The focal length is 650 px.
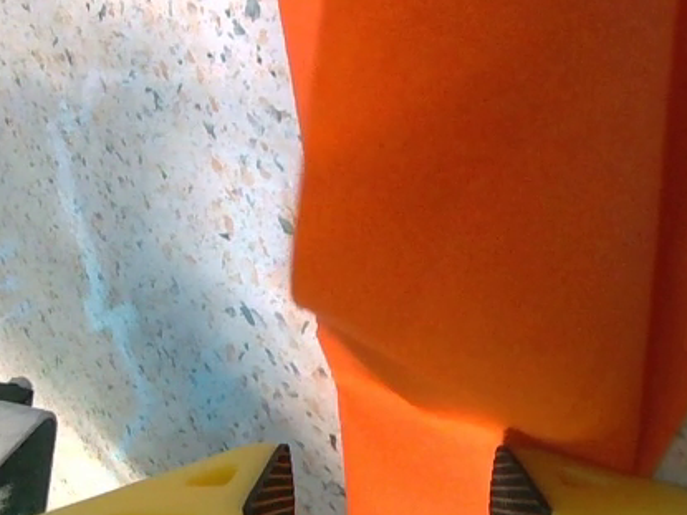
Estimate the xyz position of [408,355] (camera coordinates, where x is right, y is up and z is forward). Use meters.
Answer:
(0.010, -0.014, 0.095)

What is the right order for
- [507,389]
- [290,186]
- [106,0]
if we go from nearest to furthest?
[507,389] < [290,186] < [106,0]

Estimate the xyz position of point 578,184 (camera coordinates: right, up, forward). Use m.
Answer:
(0.026, 0.008, 0.069)

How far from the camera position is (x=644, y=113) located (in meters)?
0.062

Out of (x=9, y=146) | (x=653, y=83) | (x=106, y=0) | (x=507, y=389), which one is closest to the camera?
(x=653, y=83)

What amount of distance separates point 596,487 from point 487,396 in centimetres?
1.9

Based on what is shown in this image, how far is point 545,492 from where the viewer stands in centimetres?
7.2

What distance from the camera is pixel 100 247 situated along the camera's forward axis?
17.1cm

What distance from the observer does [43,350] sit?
0.789ft

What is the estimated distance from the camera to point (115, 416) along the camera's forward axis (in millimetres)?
209

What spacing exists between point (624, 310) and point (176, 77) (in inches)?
3.46

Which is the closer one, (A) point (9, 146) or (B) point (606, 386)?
(B) point (606, 386)

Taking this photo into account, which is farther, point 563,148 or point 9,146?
point 9,146

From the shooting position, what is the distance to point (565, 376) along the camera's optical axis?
79 millimetres

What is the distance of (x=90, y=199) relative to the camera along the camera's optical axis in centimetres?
16.6

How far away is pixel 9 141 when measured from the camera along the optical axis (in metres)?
0.194

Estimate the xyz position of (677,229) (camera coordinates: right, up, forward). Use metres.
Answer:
(0.034, 0.003, 0.064)

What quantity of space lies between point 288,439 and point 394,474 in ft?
0.103

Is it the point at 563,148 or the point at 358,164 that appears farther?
the point at 358,164

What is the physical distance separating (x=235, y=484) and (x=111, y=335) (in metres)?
0.122

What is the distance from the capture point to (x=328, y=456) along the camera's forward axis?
0.127 meters

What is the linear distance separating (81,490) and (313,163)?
0.229 meters

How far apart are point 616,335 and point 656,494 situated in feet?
0.059
